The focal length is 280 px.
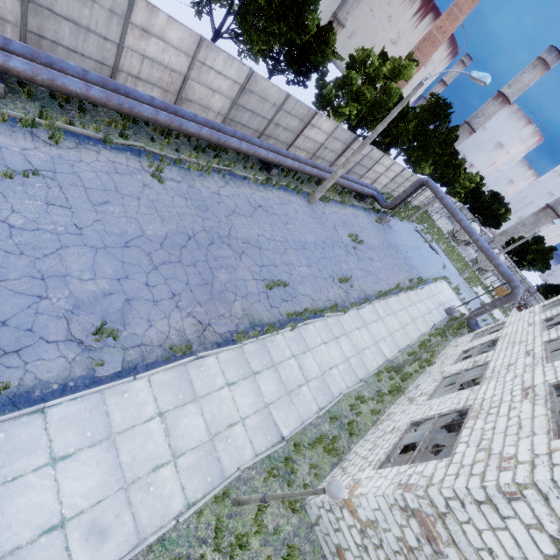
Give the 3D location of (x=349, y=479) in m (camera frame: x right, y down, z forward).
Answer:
(1.87, 5.36, 7.54)

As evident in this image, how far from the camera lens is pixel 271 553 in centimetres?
649

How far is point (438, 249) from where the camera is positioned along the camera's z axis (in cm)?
3659

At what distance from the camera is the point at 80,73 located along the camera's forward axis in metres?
9.92

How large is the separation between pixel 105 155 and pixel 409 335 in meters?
17.9

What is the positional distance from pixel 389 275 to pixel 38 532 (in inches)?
818

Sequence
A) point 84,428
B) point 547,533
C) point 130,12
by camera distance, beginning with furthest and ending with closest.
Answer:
1. point 130,12
2. point 84,428
3. point 547,533

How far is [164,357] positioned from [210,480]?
314 centimetres

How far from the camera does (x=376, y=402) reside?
1175 centimetres

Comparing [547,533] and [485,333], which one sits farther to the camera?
[485,333]

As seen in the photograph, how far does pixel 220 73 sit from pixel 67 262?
1226cm

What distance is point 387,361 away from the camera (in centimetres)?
1377

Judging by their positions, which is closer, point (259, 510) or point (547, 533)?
point (547, 533)

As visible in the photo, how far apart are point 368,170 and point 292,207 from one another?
1560 centimetres

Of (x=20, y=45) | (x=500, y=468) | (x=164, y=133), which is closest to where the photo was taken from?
(x=500, y=468)

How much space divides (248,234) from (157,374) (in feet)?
24.4

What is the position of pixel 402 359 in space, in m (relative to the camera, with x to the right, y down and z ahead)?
(6.65, 4.29, 15.16)

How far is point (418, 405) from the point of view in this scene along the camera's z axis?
10.5m

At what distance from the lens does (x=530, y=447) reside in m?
5.06

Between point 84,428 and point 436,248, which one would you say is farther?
point 436,248

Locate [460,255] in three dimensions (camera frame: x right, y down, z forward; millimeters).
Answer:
(27587, -3807, 42750)

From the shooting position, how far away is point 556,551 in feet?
13.8

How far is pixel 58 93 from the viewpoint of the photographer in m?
10.3
